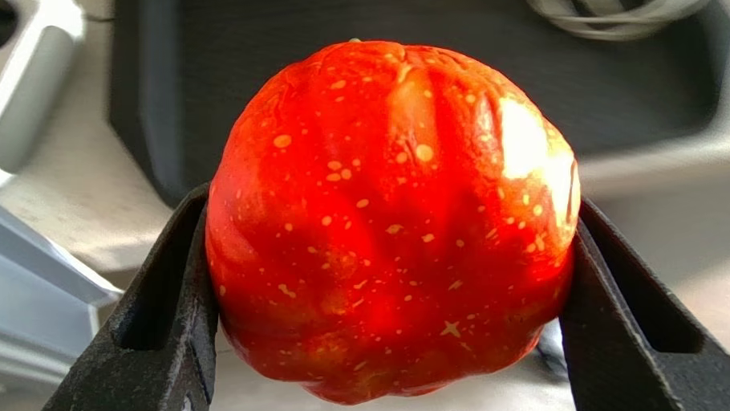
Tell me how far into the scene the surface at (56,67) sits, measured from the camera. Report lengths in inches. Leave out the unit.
13.9
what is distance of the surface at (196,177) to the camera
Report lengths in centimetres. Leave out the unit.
32.9
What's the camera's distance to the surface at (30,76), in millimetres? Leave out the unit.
330
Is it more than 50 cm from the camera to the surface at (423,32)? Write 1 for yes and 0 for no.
0
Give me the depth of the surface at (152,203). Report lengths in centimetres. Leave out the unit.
32.1
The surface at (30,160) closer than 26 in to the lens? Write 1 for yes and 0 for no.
1
